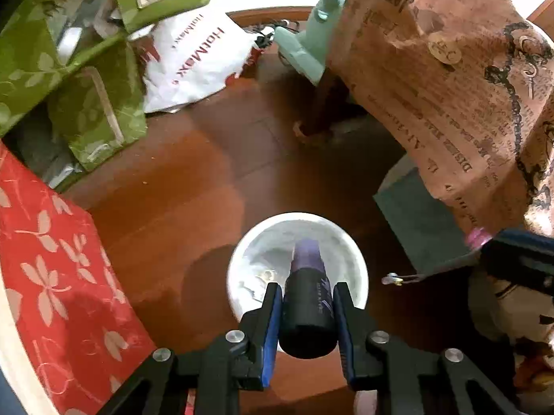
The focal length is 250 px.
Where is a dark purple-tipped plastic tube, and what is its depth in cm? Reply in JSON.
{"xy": [307, 307], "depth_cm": 10.0}
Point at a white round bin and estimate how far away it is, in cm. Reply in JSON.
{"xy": [356, 259], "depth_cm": 33.6}
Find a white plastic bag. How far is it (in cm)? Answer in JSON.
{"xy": [196, 59], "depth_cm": 42.4}
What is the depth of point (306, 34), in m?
0.47
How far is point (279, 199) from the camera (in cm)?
52.3
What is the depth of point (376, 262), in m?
0.55
